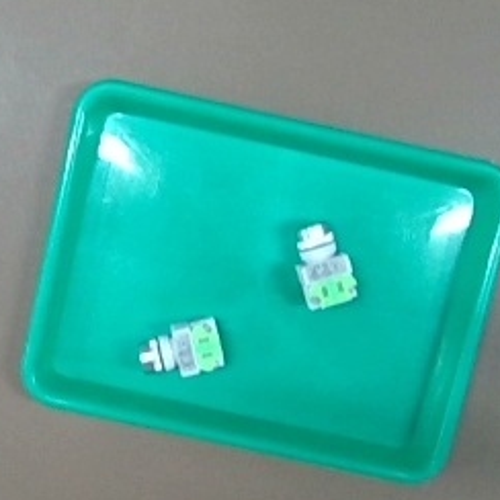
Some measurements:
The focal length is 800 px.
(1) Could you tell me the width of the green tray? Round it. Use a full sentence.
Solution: The physical width of the green tray comes out to 34 cm.
